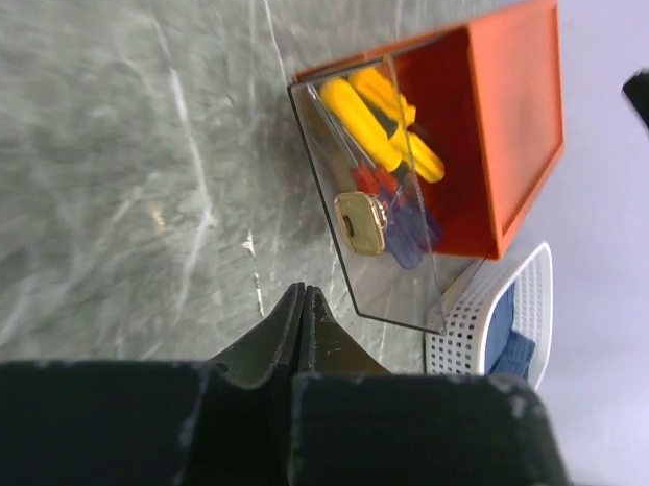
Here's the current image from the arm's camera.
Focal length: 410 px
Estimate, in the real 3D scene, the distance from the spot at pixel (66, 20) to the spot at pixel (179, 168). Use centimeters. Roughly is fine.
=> 10
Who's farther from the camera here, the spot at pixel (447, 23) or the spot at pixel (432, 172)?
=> spot at pixel (447, 23)
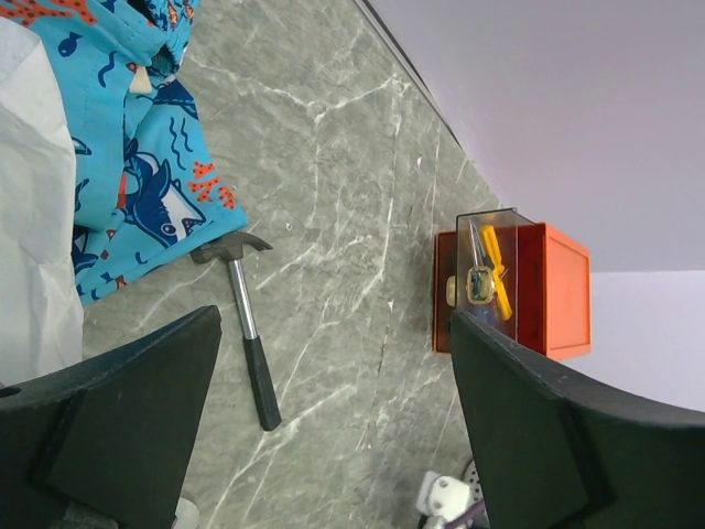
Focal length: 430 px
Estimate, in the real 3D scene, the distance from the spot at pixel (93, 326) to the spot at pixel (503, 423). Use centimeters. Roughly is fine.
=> 26
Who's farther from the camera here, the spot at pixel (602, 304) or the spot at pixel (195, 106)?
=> spot at pixel (602, 304)
